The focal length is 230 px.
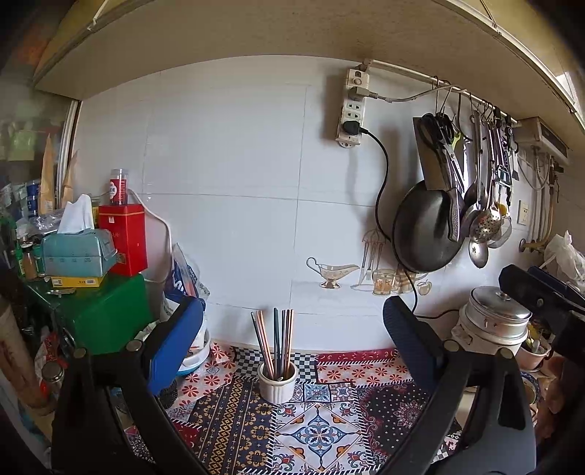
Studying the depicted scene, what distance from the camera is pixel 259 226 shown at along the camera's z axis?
54.1 centimetres

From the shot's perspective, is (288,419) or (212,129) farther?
(212,129)

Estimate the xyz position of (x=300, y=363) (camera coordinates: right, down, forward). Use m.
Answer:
(0.022, 0.383, 0.591)

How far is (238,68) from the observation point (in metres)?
0.46

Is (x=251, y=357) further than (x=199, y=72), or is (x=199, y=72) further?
(x=251, y=357)

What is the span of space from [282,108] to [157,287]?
60.7 centimetres

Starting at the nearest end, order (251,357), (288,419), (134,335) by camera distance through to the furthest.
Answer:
(288,419) < (134,335) < (251,357)

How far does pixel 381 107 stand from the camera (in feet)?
1.54

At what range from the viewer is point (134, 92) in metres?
0.47

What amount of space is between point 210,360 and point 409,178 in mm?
736

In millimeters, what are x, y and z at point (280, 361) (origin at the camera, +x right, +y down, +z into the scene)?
(-29, 306, 482)

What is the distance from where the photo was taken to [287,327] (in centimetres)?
51.3

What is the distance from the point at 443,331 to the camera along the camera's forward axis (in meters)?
0.58

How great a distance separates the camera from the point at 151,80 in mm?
465

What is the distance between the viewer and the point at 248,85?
47.2cm

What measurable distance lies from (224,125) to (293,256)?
0.37m

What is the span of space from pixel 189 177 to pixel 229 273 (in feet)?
0.89
